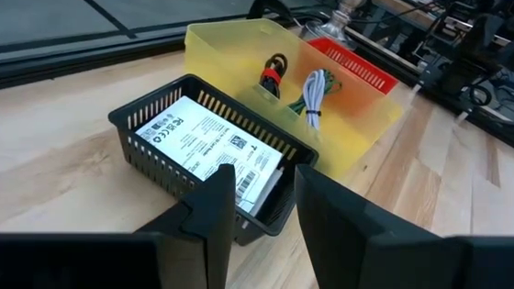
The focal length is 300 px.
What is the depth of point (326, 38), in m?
0.54
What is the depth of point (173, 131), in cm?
26.0
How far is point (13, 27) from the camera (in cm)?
172.2
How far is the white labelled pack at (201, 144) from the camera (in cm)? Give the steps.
Physical span: about 12.3 cm
Edges: (156, 116), (272, 188)
Span in the image = sqrt((272 - 156)^2 + (188 - 116)^2) = 137 px
Depth = focal length * physical span / span in the image = 300 * 12.3 / 137 = 26.9 cm
